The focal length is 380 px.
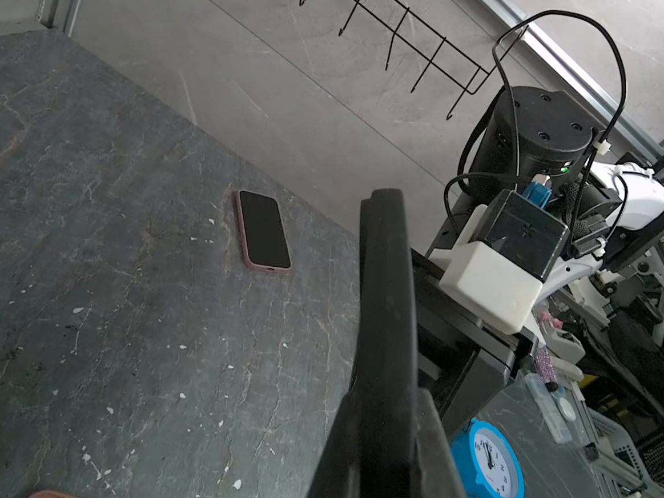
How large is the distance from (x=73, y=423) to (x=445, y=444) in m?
0.394

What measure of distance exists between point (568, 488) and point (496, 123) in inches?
28.51

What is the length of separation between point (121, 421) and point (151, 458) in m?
0.041

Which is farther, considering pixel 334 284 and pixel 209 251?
pixel 334 284

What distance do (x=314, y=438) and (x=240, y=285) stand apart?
207 mm

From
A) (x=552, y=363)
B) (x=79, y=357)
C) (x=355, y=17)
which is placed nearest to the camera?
(x=79, y=357)

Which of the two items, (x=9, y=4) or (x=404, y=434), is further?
(x=9, y=4)

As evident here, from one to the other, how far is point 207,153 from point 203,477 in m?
0.471

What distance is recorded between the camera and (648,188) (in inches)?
14.43

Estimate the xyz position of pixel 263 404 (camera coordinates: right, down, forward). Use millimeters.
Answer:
(-72, 161, 474)

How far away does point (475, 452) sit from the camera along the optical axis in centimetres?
54.9

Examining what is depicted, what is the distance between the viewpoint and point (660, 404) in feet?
4.545

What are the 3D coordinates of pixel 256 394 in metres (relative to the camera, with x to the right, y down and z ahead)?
(-0.081, 0.152, 0.478)

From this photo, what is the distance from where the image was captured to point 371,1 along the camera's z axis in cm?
60.2

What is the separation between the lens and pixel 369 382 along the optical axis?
0.078 m

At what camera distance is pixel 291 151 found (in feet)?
2.595

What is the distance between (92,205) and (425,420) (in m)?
0.535

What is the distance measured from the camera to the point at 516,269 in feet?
0.446

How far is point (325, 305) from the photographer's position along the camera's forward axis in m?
0.625

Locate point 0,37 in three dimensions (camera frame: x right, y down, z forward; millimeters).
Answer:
(-473, -291, 601)

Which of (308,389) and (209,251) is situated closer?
(308,389)

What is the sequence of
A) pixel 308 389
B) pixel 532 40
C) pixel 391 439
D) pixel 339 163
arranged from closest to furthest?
pixel 391 439 → pixel 308 389 → pixel 532 40 → pixel 339 163

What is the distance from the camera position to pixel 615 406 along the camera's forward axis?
1.445 metres
